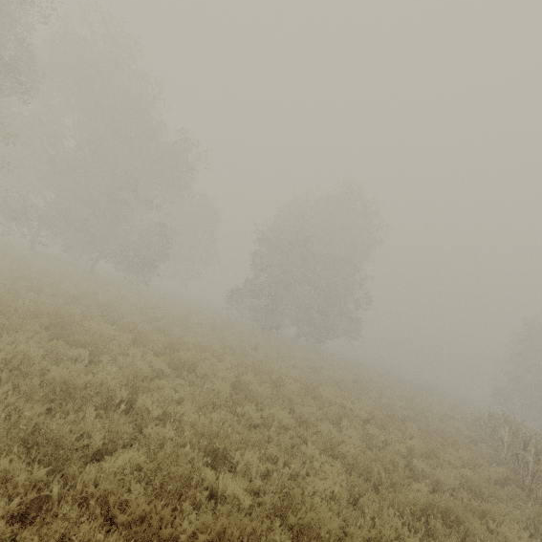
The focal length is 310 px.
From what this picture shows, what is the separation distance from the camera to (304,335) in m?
30.9

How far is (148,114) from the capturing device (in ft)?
79.3

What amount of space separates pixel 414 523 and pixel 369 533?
1202mm

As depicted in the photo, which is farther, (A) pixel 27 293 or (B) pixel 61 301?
(B) pixel 61 301

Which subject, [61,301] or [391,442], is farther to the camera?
[61,301]

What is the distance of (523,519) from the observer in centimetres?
664

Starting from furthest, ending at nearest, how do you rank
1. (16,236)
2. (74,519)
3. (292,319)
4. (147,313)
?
(16,236), (292,319), (147,313), (74,519)

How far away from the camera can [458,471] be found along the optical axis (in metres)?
8.81

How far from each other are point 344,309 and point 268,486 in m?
30.2

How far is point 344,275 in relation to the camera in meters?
31.2

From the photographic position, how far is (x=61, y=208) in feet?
76.9

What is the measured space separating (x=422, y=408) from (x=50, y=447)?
20.0 metres

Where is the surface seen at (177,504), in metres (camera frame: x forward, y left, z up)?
(3.82, 1.15, -2.88)

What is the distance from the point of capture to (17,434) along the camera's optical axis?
12.6 ft

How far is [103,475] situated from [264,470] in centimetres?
238

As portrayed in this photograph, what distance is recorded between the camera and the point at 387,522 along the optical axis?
15.0 ft

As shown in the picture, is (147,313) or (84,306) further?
(147,313)

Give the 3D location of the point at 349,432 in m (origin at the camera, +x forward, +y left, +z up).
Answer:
(8.08, -2.08, -4.26)

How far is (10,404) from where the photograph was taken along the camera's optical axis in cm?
444

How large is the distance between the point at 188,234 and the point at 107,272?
11.4 meters

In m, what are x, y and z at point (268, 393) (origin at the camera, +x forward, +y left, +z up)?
(8.95, 0.07, -3.56)

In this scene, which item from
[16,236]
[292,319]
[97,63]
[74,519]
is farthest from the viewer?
[16,236]

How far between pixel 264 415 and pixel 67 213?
23.7 meters
